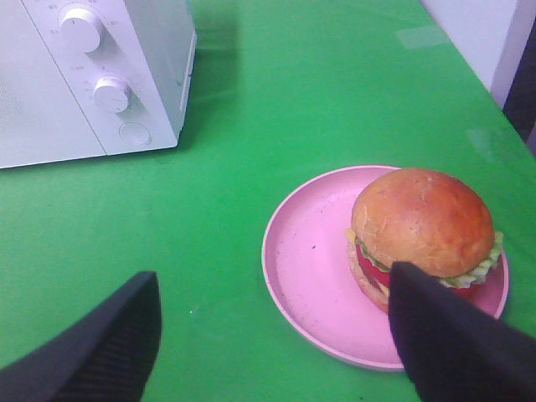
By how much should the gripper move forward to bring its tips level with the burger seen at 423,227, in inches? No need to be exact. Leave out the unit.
7
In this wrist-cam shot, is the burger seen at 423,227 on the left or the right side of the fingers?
right
